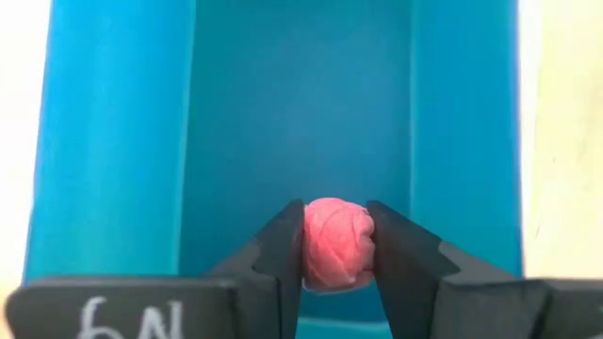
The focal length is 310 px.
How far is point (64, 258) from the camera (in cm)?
10.1
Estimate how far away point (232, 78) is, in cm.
15.0
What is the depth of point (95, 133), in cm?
10.8
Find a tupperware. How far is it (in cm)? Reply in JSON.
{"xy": [301, 104], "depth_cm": 14.6}
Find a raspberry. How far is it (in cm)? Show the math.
Location: (338, 242)
Edge pixels: (338, 198), (338, 291)
Apparent size = 291 − 198 = 93 px
Real size ≈ 2.8 cm
Distance from the camera = focal length × real size ÷ apparent size = 310 × 2.8 ÷ 93 = 9.3 cm
